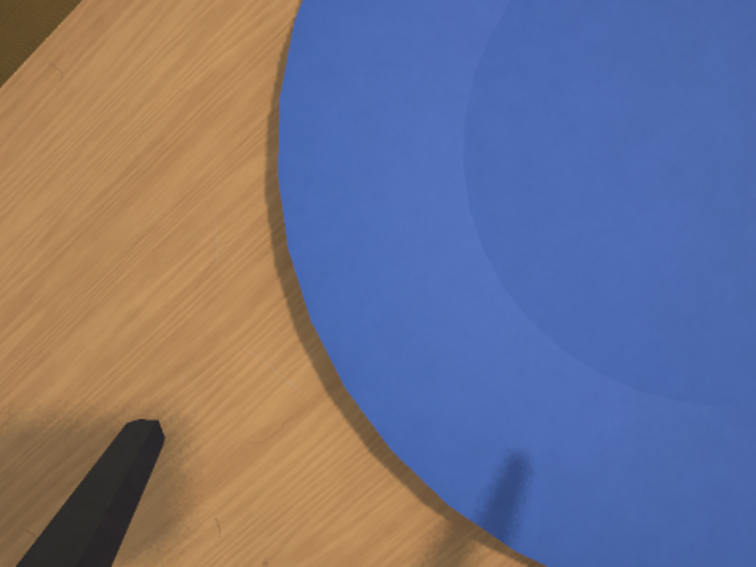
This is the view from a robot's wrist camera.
In the photo, does the plate at (x=629, y=260) appear to the left of the hand?
no
Are your fingers closer to point (x=48, y=375) or point (x=567, y=16)?
point (x=567, y=16)
Moving forward 5.8 cm along where it's aimed, does the hand stay short of the plate at (x=629, y=260)?
yes
